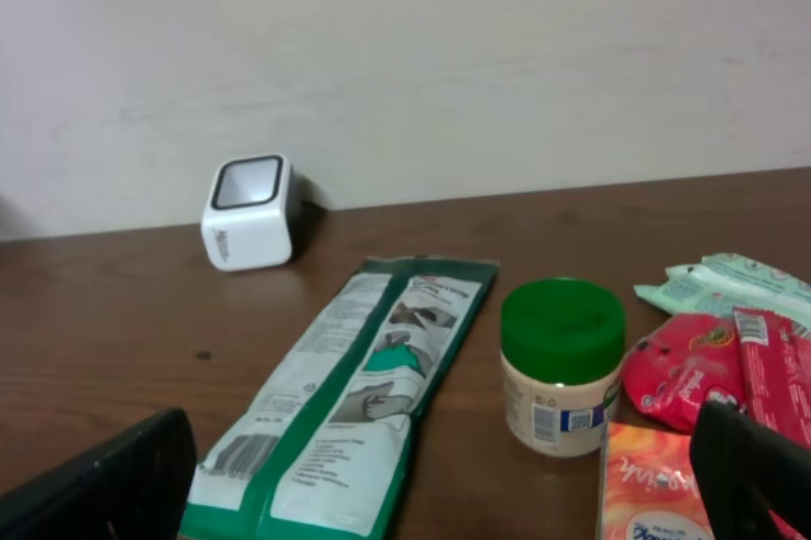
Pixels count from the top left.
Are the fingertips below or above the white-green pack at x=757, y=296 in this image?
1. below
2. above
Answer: 1
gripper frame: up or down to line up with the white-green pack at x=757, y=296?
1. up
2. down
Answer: 2
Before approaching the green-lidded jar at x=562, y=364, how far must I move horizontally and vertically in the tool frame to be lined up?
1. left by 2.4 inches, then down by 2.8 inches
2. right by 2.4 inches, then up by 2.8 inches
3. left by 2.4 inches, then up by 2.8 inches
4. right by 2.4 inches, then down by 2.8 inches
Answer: 4
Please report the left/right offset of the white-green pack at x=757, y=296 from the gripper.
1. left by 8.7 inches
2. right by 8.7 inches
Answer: 2
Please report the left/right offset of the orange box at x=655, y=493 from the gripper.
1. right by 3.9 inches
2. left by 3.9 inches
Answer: 1
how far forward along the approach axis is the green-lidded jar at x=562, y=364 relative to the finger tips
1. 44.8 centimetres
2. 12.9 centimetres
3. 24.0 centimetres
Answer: 2
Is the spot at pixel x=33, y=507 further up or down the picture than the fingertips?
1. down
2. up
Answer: 1
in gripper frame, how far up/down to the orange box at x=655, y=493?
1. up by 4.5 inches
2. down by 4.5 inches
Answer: 2
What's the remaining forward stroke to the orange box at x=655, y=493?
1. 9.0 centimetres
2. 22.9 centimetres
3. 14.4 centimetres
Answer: 1
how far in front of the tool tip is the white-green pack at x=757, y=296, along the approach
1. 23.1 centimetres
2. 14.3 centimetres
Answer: 1
